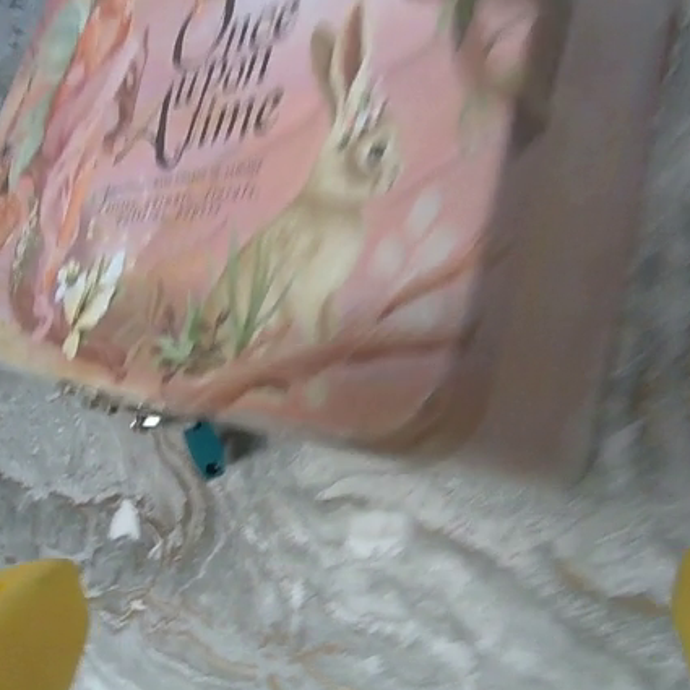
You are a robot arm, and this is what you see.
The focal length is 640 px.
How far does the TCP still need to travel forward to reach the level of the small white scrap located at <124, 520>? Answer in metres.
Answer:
0.143
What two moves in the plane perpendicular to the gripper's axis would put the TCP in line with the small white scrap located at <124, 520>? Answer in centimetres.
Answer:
left: 10.9, then down: 11.6
